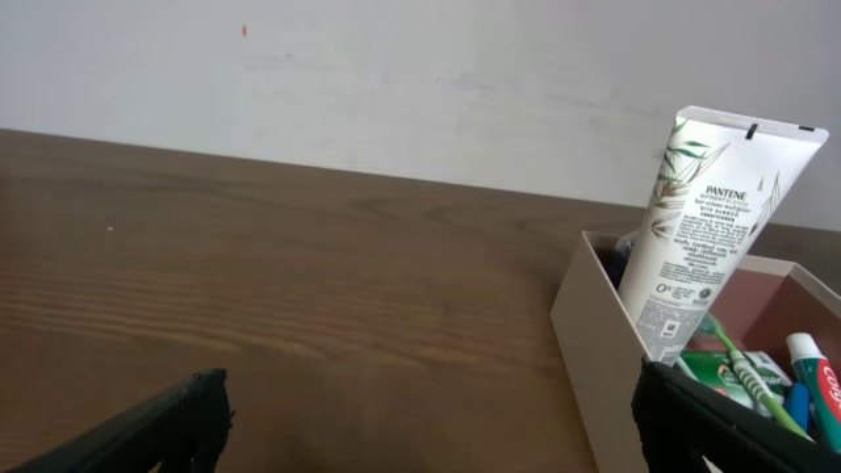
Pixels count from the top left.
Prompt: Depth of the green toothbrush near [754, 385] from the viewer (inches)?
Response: Roughly 11.9 inches from the viewpoint.

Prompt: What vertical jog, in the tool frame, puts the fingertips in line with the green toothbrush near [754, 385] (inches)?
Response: You'd move 6.1 inches down.

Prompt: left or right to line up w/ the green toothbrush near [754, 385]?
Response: From what I can see, right.

